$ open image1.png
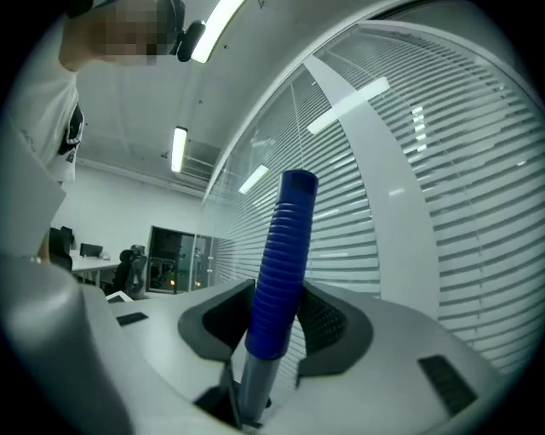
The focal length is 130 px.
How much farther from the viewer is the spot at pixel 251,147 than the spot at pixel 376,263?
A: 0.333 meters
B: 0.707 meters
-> B: 0.707 meters
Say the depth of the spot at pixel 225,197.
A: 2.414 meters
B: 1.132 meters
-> B: 1.132 meters
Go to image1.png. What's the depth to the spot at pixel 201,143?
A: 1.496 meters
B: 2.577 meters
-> B: 2.577 meters
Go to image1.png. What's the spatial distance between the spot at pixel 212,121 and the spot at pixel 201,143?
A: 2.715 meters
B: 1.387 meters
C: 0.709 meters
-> C: 0.709 meters
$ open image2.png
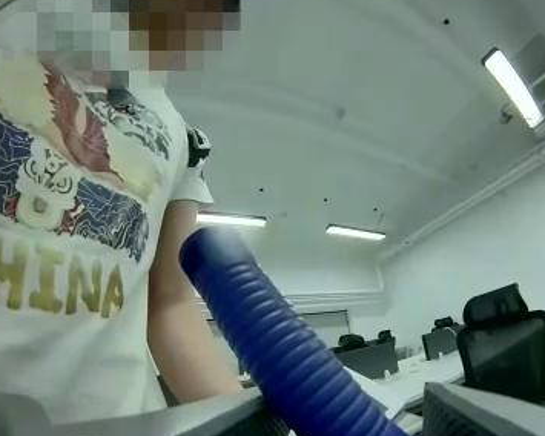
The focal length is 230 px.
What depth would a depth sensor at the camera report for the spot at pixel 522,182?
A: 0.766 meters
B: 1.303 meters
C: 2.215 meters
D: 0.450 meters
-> C: 2.215 meters
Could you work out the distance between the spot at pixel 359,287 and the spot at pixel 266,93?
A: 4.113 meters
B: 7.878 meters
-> A: 4.113 meters
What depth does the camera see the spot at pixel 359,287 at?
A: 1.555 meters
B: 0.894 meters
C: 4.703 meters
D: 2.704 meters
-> C: 4.703 meters
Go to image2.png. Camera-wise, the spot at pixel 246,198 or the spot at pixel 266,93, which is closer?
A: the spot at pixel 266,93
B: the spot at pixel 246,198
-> A: the spot at pixel 266,93
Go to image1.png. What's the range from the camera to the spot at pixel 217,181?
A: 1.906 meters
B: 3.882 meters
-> A: 1.906 meters
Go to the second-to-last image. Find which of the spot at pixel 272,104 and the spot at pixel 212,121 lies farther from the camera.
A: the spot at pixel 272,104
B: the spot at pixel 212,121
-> B: the spot at pixel 212,121
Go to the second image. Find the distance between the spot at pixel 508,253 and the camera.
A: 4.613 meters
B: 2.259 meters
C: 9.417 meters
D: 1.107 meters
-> B: 2.259 meters
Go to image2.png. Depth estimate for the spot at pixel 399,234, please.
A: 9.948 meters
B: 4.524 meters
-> B: 4.524 meters
